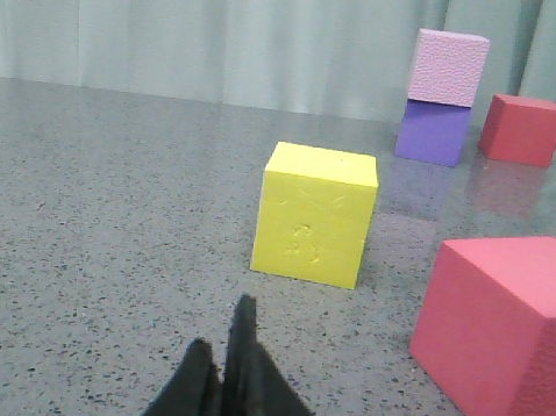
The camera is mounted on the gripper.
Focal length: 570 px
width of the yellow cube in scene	59 mm
